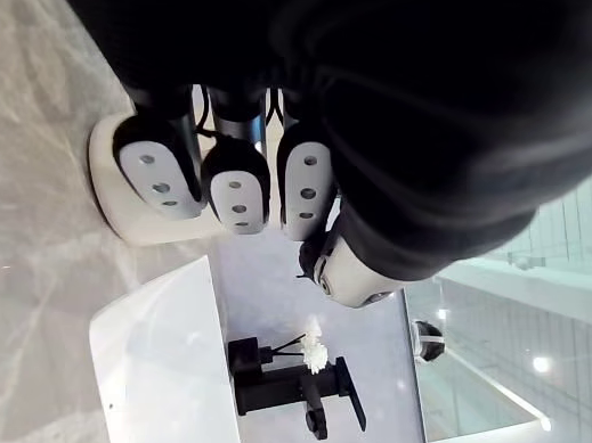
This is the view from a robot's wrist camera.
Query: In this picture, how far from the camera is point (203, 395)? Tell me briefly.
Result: Estimated at 17 in.
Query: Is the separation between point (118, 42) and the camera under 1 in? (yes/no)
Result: No
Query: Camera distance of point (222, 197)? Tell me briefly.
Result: 4 in from the camera.
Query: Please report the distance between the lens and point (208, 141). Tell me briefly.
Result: Close to 5 in.
